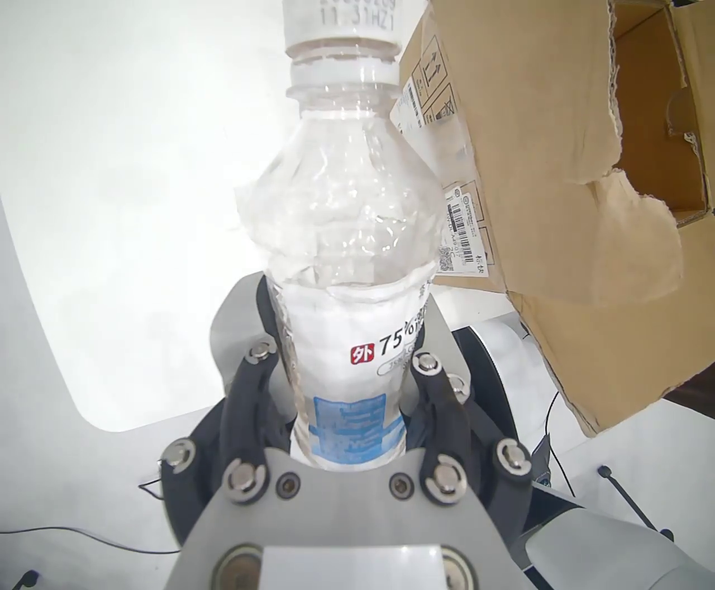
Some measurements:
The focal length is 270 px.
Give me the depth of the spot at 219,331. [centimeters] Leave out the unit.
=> 10
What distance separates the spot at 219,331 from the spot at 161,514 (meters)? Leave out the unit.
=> 1.34
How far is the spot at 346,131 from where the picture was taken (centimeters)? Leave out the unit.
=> 7
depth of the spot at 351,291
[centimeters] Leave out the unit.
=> 7
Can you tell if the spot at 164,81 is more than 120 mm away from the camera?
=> yes
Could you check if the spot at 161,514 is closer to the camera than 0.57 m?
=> no
